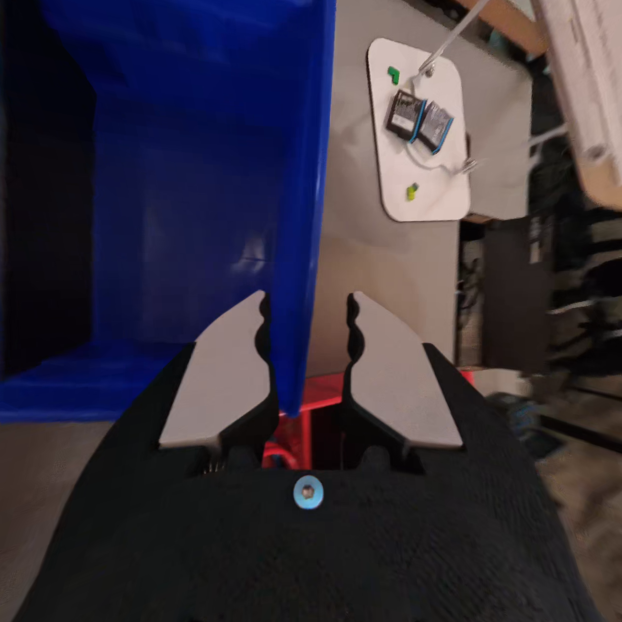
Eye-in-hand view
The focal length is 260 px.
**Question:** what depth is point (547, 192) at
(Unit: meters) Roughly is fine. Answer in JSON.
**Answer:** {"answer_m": 1.58}

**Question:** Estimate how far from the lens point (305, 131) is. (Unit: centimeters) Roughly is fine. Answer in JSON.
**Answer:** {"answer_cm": 16}

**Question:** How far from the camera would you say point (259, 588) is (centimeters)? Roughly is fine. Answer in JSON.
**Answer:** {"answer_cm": 4}

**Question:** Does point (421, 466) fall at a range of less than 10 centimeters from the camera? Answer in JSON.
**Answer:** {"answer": true}

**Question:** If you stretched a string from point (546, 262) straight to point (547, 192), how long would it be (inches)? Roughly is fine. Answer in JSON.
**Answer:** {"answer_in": 67}

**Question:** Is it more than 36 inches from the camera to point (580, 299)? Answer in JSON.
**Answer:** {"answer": true}

